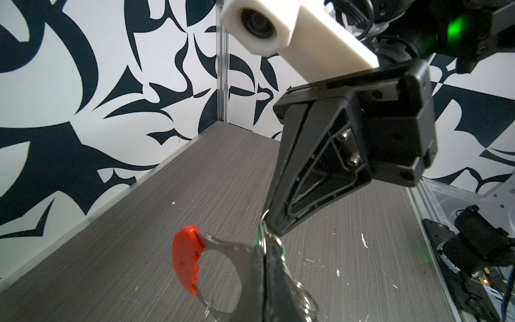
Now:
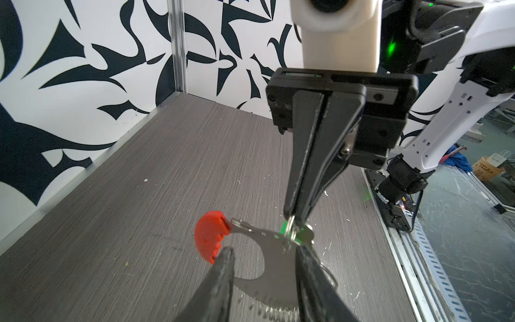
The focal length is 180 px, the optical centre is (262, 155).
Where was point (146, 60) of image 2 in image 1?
[193, 94]
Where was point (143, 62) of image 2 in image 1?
[190, 96]
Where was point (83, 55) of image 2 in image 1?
[141, 92]
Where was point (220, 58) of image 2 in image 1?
[259, 91]
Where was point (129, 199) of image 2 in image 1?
[155, 220]
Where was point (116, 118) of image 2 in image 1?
[161, 143]
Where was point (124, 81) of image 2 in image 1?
[172, 112]
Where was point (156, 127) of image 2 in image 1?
[194, 153]
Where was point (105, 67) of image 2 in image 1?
[158, 100]
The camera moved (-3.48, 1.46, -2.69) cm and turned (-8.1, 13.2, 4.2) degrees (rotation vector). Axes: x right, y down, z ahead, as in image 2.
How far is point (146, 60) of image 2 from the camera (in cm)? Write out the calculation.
In image 1: (193, 94)
Lens distortion: small, but non-square pixels can throw off triangulation
Depth by eye ≈ 53.0 cm
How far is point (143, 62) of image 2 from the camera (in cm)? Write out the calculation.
In image 1: (190, 96)
Lens distortion: small, but non-square pixels can throw off triangulation
Depth by eye ≈ 52.1 cm
